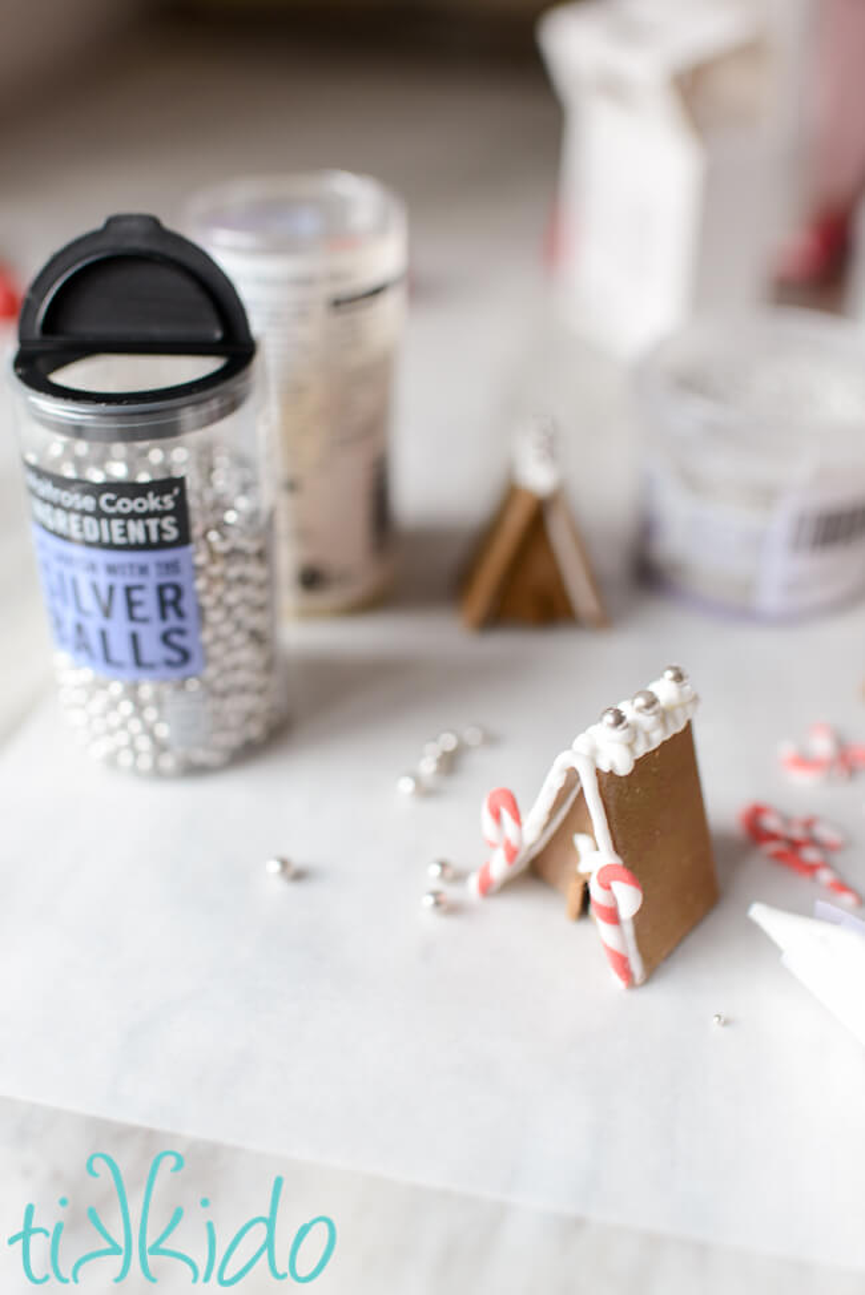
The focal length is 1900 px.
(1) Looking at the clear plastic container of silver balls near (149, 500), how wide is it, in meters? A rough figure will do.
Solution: 0.04
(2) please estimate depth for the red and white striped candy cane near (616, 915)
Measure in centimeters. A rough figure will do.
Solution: 32
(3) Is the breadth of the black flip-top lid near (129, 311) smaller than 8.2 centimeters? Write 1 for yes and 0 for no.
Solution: 1
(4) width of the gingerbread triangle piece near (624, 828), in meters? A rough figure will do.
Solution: 0.03
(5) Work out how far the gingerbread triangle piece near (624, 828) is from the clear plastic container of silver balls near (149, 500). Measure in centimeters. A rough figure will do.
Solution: 10
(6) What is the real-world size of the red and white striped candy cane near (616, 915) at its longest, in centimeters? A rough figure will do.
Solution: 2
